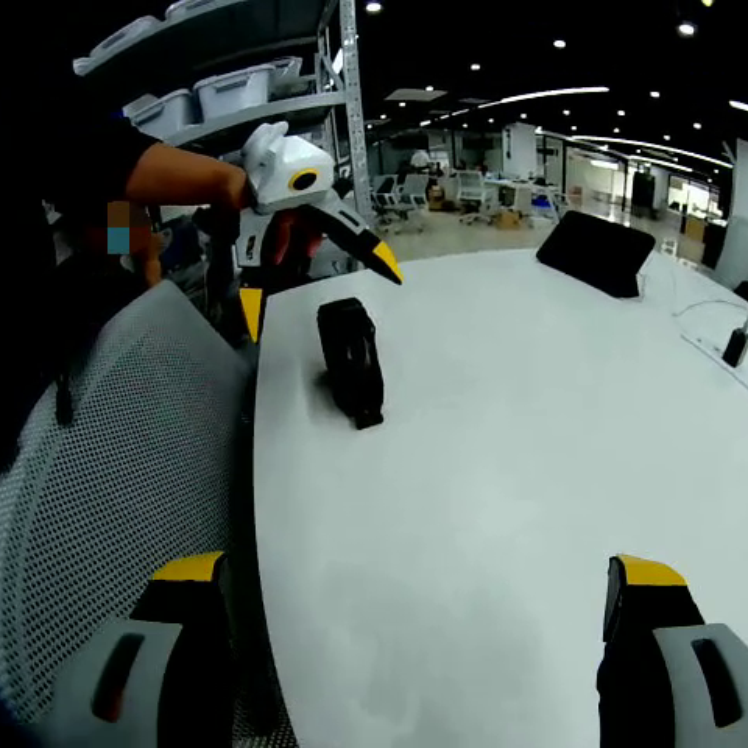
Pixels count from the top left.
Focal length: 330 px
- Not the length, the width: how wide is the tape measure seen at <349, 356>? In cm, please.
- 4.4 centimetres
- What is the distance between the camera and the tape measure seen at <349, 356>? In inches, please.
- 10.7 inches
